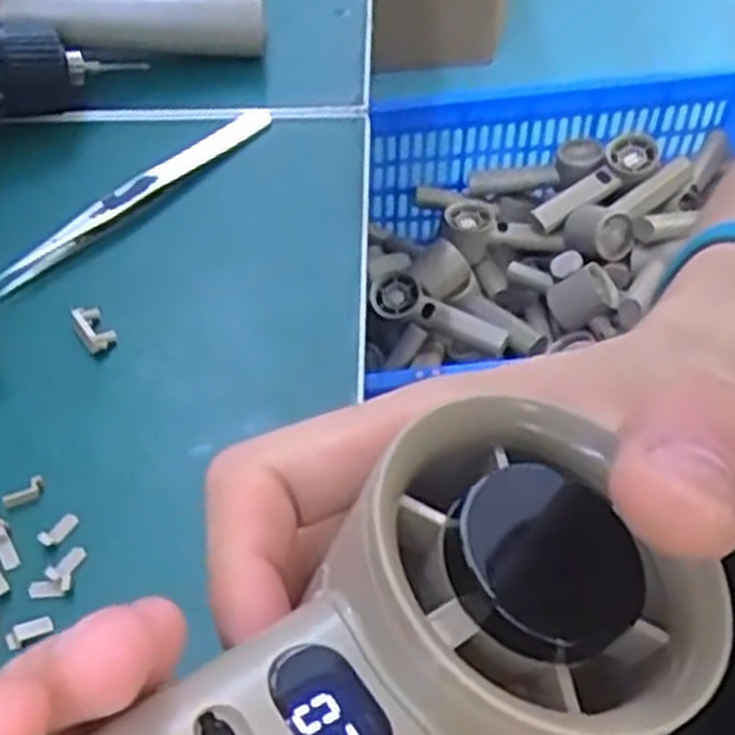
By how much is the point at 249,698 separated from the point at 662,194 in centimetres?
101.2

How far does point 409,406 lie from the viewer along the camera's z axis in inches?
7.02

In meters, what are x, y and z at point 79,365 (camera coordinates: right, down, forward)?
(-0.093, -0.001, 0.286)

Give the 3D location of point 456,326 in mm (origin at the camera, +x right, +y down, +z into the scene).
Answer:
(94, -42, 1002)

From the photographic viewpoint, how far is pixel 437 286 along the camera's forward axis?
102.8 cm

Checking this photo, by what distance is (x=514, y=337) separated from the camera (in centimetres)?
99.4

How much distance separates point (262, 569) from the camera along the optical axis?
15.6cm

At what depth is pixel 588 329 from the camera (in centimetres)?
96.6

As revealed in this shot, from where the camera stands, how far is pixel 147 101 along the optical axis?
367 millimetres

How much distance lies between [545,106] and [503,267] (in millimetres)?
186

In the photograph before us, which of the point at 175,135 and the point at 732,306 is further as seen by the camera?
the point at 175,135

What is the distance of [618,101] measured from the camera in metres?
1.071

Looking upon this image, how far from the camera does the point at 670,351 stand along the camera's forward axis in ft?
0.663

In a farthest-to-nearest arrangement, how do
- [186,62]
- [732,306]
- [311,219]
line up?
1. [186,62]
2. [311,219]
3. [732,306]

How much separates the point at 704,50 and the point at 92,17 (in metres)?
1.579

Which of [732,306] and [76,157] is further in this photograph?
[76,157]

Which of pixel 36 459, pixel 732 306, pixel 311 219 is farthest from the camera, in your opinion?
pixel 311 219

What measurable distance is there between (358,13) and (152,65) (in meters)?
0.096

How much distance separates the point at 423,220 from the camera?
114.9cm

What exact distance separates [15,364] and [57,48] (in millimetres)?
137

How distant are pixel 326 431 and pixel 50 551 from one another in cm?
11.3

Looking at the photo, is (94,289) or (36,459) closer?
(36,459)

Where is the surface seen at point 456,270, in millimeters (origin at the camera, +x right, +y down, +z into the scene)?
(97, -107, 1037)
